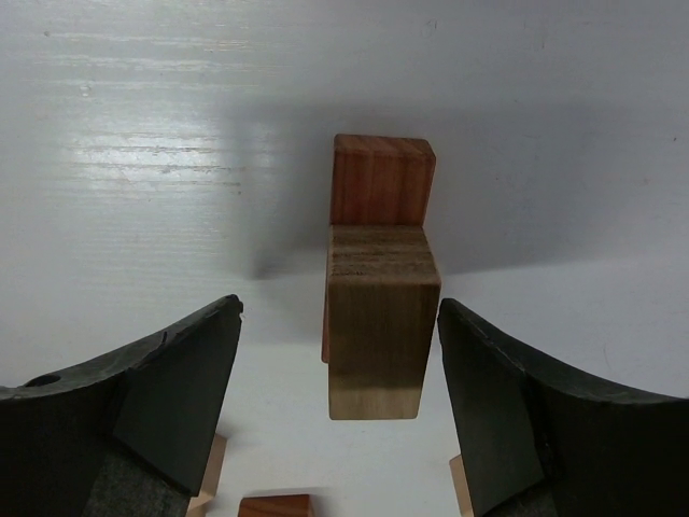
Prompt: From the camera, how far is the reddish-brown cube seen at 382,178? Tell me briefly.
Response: The reddish-brown cube seen at 382,178 sits about 4.9 inches away.

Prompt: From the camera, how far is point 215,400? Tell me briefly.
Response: Point 215,400 sits about 5.0 inches away.

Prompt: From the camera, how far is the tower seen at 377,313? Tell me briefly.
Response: The tower seen at 377,313 sits about 4.5 inches away.

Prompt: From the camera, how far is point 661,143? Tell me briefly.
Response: Point 661,143 sits about 5.3 inches away.

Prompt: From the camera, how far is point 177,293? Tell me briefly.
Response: Point 177,293 sits about 6.5 inches away.

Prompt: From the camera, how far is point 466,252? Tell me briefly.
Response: Point 466,252 sits about 6.2 inches away.

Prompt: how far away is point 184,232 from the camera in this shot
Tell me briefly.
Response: Depth: 5.8 inches.

